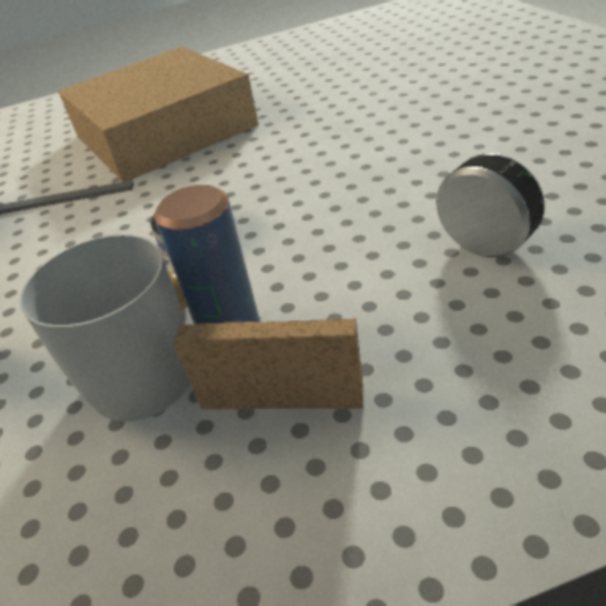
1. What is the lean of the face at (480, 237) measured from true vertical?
0°.
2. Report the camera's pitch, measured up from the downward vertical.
49°.
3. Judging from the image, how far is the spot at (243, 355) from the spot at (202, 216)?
9.6 cm.
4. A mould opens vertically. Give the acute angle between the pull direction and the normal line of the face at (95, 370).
88°.
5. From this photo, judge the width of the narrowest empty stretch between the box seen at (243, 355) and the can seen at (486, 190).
17.8 cm.
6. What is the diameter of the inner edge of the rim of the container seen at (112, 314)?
9.6 cm.
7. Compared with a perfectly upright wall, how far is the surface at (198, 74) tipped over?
90°.
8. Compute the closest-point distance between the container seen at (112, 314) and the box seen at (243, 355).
1.1 cm.
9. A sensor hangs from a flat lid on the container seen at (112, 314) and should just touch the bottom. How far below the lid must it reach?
9.9 cm.
